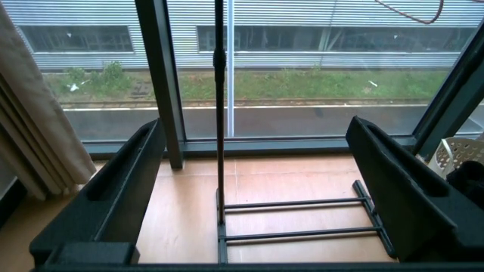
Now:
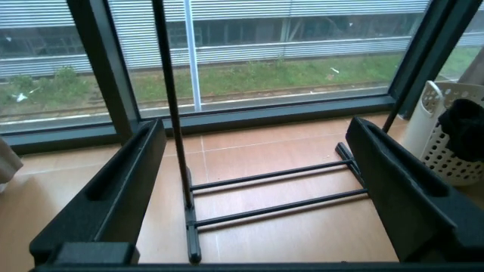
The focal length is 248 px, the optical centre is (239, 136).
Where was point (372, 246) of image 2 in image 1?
out of view
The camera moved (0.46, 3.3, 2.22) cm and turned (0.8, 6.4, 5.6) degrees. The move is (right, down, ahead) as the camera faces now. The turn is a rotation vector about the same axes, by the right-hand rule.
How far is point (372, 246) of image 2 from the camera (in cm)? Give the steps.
In image 1: out of view, so can't triangulate
Depth ≈ 65.6 cm
